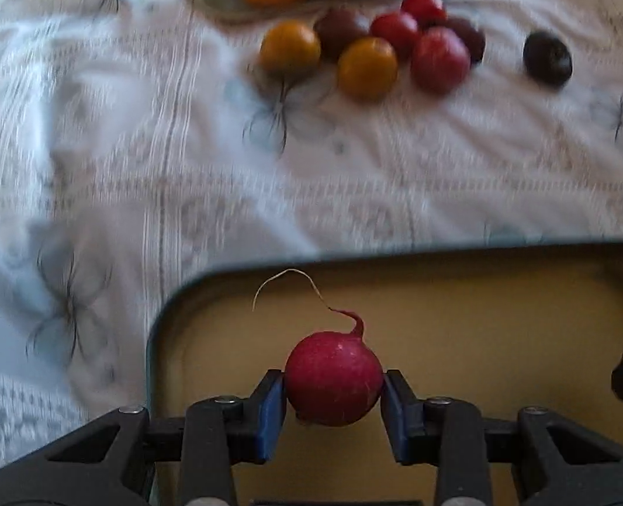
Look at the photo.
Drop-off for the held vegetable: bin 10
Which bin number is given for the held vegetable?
Bin 10
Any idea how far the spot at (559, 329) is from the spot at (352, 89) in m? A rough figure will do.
Approx. 0.19 m.
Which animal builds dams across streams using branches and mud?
The beaver
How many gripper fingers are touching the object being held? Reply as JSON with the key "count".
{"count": 2}
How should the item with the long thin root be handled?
Grip it gently around its body so it isn't bruised and the thin root doesn't snap.
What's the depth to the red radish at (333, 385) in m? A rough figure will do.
Approx. 0.13 m.
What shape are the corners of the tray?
The visible corner of the tray is rounded.
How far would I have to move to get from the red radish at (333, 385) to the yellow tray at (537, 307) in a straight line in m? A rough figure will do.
Approx. 0.15 m.
